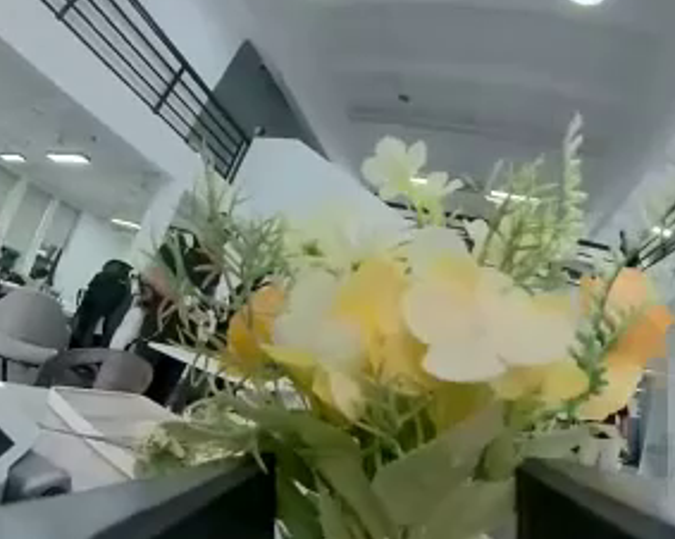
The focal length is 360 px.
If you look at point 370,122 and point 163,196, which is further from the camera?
point 370,122

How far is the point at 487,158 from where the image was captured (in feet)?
19.442

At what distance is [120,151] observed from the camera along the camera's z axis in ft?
13.368

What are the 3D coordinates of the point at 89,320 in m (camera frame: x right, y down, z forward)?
(-2.242, 0.442, 2.998)

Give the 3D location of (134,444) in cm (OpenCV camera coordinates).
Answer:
(-30.6, 25.3, 48.1)

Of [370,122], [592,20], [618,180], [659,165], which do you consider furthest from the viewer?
[370,122]

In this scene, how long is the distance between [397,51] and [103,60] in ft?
12.204

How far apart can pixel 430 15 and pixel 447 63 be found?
762mm

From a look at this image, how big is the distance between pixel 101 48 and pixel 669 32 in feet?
20.517

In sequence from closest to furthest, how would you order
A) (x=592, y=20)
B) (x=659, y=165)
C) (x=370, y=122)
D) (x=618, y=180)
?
(x=592, y=20), (x=659, y=165), (x=618, y=180), (x=370, y=122)

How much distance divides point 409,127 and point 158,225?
13.999ft

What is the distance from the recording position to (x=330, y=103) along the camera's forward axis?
6131mm

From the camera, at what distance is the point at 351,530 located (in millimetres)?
86

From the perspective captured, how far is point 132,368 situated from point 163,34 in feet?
13.254

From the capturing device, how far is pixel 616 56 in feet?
10.794

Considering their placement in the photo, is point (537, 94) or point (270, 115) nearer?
point (537, 94)

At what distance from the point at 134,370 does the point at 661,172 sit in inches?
250.44

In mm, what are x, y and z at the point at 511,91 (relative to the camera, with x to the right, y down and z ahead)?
(2460, -2634, 4553)

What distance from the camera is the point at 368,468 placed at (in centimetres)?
8.3

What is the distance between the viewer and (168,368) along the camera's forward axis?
1.625m

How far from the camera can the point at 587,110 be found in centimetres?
417.6

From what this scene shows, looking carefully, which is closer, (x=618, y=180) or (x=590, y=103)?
(x=590, y=103)

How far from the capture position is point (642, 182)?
4341 millimetres
